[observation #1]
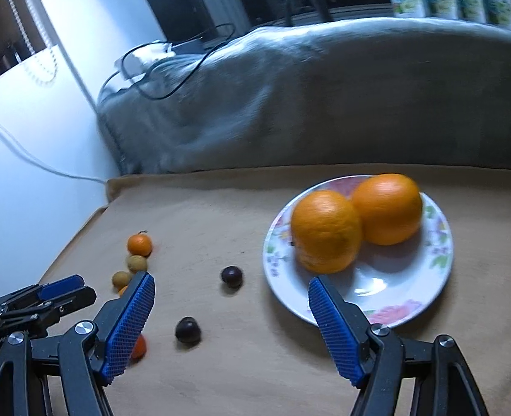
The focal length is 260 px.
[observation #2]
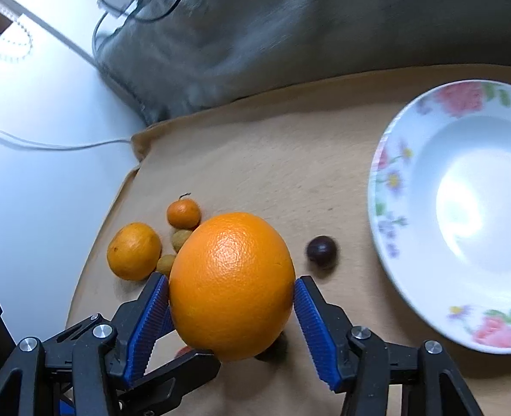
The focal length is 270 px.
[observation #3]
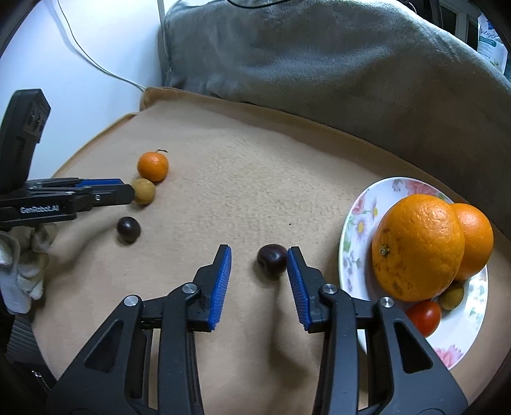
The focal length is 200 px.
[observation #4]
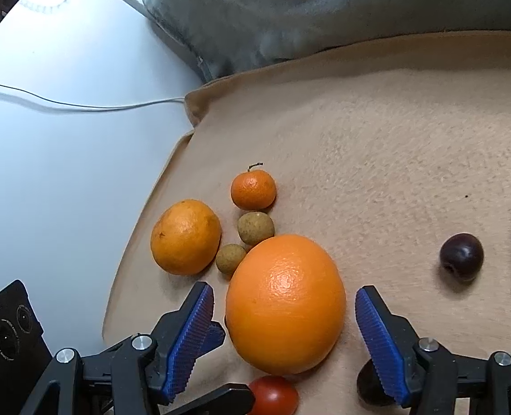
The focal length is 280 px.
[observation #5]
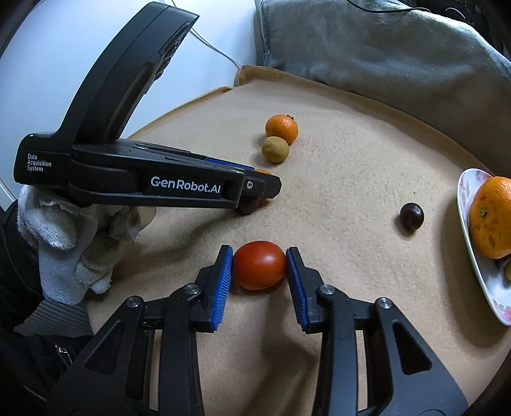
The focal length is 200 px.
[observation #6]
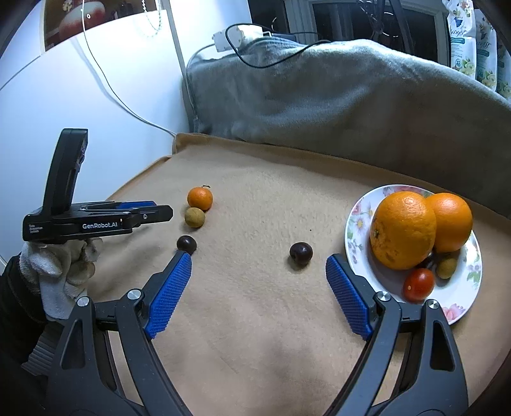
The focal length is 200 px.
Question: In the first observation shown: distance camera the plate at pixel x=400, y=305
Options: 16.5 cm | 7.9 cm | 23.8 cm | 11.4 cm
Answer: 16.5 cm

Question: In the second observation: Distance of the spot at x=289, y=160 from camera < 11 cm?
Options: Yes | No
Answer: No

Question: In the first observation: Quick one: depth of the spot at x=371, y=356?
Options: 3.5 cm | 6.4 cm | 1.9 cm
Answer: 6.4 cm

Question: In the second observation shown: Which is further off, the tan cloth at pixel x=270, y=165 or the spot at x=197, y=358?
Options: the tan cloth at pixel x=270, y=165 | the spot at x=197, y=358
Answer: the tan cloth at pixel x=270, y=165

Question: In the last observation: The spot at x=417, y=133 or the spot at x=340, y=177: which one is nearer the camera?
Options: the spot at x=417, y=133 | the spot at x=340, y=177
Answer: the spot at x=417, y=133

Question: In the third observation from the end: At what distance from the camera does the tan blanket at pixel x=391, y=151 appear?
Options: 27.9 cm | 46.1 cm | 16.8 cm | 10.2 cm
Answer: 16.8 cm

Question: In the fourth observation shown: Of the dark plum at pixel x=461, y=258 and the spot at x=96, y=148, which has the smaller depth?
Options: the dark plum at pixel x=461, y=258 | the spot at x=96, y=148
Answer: the dark plum at pixel x=461, y=258

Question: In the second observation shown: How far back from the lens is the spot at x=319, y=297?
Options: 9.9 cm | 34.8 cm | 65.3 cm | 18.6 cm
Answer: 9.9 cm

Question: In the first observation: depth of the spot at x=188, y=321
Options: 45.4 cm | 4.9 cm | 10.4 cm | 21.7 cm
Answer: 21.7 cm

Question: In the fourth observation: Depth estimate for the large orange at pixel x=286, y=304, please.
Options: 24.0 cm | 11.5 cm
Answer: 11.5 cm

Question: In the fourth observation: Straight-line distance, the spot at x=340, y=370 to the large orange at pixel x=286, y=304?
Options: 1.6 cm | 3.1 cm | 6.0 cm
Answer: 6.0 cm

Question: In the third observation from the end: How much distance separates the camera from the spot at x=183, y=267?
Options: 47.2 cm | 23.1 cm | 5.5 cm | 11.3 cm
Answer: 23.1 cm

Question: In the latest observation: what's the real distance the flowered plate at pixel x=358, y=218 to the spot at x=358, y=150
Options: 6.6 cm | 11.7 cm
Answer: 11.7 cm

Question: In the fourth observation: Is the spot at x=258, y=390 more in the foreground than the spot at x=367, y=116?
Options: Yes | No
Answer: Yes

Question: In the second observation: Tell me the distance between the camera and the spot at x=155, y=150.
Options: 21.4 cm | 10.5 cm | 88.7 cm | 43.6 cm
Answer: 43.6 cm

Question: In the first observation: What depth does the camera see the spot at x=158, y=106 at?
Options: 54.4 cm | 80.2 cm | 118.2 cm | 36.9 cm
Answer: 36.9 cm

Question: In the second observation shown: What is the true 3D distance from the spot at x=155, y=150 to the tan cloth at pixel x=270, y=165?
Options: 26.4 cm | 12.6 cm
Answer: 26.4 cm

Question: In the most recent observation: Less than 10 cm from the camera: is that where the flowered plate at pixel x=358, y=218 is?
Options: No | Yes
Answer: No

